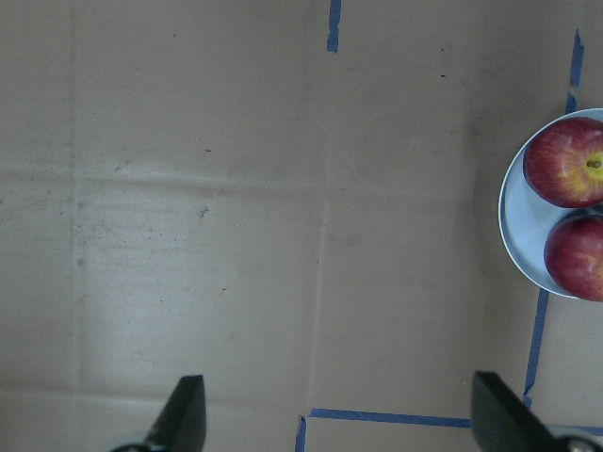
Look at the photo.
1. Is the point at (7,150) less than 30 in out from the lens? Return a boolean.
True
2. The point at (70,251) is how far from the camera?
17.5 in
3. how far away is the point at (242,358) from the camera in this shot
18.1 in
4. What's the depth to the point at (2,191)?
17.2 in
5. please estimate depth for the point at (321,54)
16.4 in
6. Tell me the distance from the camera to the point at (172,311).
17.8 in
7. Camera-to-point at (452,254) range?
17.4 in
